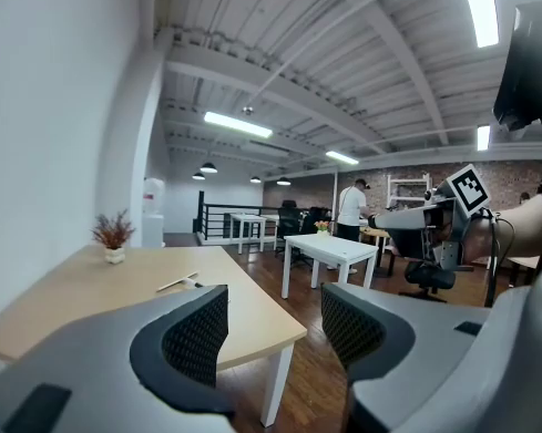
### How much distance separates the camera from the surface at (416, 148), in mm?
3655

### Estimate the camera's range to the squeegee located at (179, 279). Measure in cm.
68.8

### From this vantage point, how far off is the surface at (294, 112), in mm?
2952

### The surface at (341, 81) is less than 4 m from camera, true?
yes

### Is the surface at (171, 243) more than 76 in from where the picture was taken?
yes

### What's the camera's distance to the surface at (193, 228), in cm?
579.4

